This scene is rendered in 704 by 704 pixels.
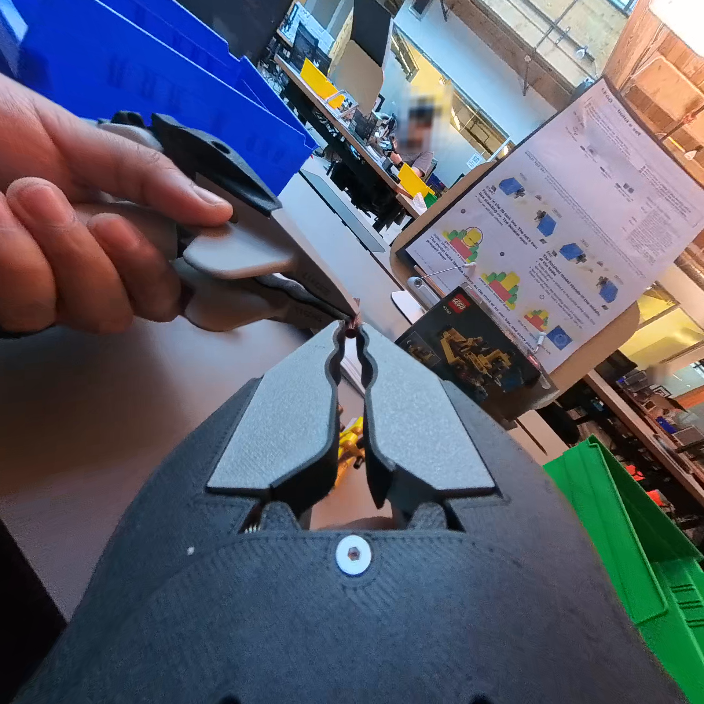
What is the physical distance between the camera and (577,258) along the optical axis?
43.6 centimetres

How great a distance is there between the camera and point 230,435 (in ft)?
0.25

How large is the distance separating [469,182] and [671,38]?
18.350ft

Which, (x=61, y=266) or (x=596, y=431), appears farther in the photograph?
(x=596, y=431)

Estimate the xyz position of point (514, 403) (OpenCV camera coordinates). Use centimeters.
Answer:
(20.8, 6.6, 37.6)

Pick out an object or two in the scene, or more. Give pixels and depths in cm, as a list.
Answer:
- black lego box [468, 358]: 38.5 cm
- blue bin [152, 76]: 26.0 cm
- printed sheet [552, 228]: 43.8 cm

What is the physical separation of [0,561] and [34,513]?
0.02 metres

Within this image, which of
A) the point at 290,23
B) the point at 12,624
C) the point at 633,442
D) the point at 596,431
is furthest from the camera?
the point at 290,23

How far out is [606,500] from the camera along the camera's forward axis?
0.33m

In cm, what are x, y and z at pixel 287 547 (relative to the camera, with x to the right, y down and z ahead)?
(-1.1, 3.3, 5.1)

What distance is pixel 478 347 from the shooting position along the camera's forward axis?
374mm

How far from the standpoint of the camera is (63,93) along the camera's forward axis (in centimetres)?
24.1

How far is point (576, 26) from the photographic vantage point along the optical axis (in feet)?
14.30

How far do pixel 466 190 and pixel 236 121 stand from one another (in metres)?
0.32

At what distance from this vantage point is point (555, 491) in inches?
2.52

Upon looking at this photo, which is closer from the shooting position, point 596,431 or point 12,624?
point 12,624

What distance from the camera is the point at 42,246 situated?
102mm

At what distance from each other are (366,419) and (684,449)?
2.66 meters
